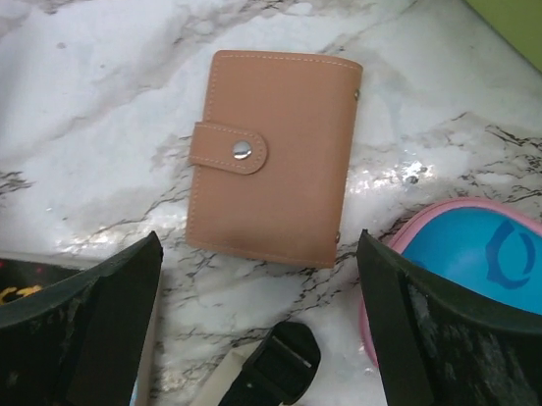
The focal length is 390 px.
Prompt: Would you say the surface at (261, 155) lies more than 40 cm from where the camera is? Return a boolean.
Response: False

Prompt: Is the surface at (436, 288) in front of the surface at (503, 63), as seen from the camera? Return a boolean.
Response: True

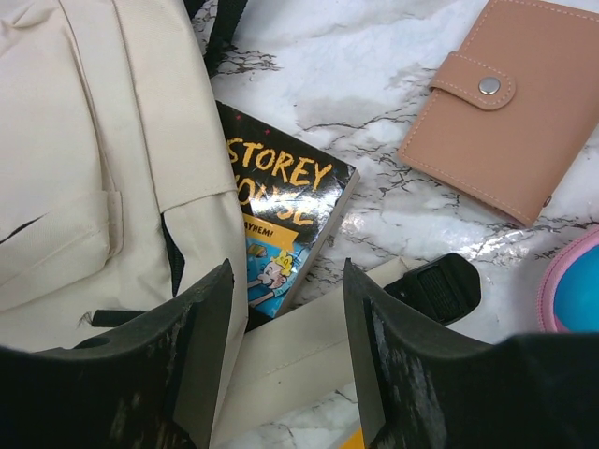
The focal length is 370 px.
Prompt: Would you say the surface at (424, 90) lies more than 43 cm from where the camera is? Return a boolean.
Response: False

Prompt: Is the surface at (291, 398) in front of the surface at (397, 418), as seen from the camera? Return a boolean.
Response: False

